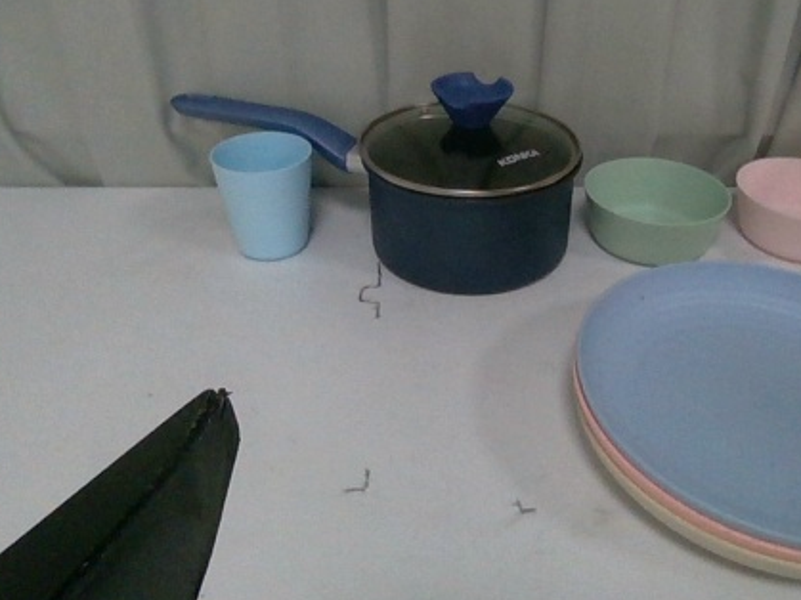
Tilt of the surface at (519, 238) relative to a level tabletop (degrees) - 83°
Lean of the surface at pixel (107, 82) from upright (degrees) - 11°
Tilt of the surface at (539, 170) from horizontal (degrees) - 15°
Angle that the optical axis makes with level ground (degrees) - 35°
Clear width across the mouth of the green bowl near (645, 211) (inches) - 4.6in
